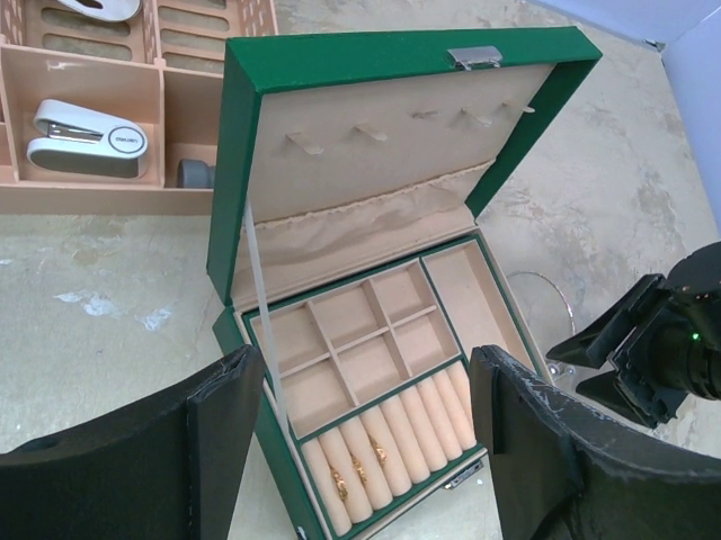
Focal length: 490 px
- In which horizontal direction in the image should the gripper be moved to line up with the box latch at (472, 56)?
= right
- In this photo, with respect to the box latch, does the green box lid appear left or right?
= left
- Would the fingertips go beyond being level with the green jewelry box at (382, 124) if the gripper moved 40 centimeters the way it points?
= yep
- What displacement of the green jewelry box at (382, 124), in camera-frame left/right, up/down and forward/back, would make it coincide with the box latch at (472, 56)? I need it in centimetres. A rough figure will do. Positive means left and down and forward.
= (-4, -2, -4)
